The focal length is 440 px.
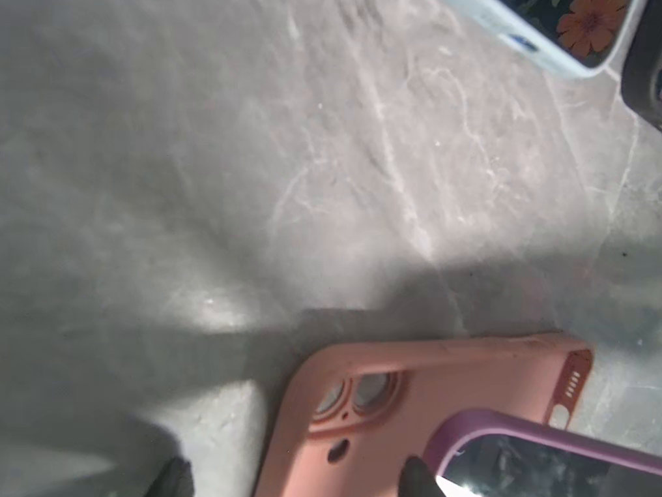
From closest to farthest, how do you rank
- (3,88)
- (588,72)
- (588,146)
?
1. (3,88)
2. (588,72)
3. (588,146)

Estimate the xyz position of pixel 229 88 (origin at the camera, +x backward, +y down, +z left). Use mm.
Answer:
(-77, -27, 19)

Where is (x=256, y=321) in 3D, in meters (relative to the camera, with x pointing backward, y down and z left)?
(-0.097, 0.015, 0.017)

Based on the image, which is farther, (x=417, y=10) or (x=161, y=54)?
(x=417, y=10)

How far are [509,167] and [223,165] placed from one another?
0.296 feet

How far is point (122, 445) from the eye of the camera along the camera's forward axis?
8.7 cm

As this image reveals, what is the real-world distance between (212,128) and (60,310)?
0.129 feet

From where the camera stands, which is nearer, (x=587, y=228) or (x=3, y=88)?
(x=3, y=88)

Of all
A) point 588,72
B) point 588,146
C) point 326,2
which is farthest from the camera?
point 588,146

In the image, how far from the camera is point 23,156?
62 mm

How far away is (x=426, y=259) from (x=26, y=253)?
94mm

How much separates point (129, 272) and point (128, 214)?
0.010 m

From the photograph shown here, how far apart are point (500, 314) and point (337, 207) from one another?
0.086 meters

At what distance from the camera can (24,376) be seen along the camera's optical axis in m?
0.072

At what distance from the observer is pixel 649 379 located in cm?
28.1

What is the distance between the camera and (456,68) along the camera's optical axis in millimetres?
109

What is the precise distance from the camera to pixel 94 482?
0.085 metres

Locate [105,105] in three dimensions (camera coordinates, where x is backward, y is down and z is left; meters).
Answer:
(-0.066, -0.021, 0.036)

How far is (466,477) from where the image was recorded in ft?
0.391

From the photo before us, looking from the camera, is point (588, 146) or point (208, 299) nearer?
point (208, 299)

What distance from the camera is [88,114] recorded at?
0.214 feet

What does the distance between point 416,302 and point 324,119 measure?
6.0 cm

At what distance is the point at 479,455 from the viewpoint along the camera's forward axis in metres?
0.122
